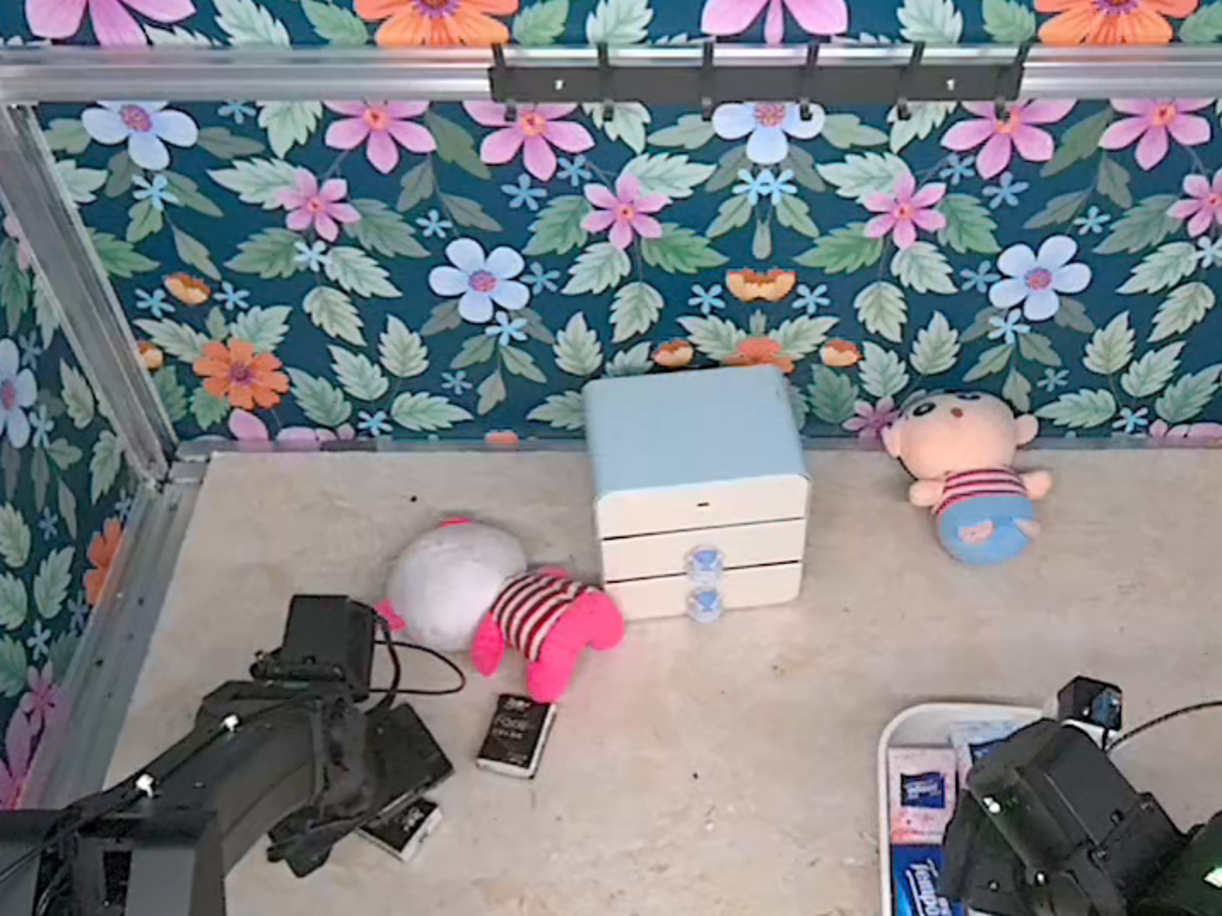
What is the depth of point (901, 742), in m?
0.949
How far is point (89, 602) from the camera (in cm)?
116.3
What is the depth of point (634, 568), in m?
1.036
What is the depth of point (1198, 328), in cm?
116.0
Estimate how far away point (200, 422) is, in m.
1.253
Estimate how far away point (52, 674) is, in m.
1.101
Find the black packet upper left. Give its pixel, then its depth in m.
(520, 732), 1.006 m
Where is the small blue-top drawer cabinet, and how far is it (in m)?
(701, 474), 0.990 m
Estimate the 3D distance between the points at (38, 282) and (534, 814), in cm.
62.4
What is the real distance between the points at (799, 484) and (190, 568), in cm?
56.9
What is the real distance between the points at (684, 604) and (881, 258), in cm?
35.1
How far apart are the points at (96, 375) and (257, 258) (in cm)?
20.9
